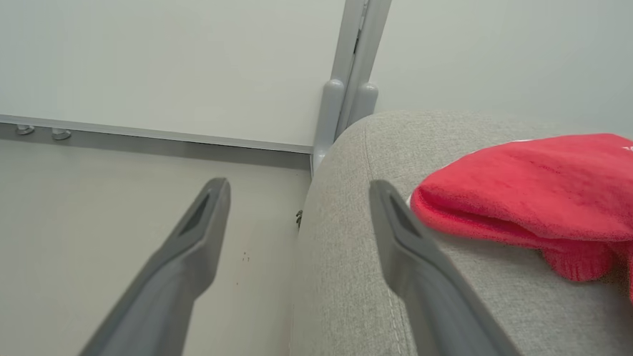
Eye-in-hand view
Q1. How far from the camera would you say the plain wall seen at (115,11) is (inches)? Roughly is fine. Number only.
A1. 22

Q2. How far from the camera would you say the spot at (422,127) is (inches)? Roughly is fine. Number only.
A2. 13

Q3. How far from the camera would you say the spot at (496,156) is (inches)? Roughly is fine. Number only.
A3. 9

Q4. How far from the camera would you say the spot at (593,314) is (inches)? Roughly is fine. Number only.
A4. 7

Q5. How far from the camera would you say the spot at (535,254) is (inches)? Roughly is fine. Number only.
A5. 8

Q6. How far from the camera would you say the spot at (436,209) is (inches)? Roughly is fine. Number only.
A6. 9

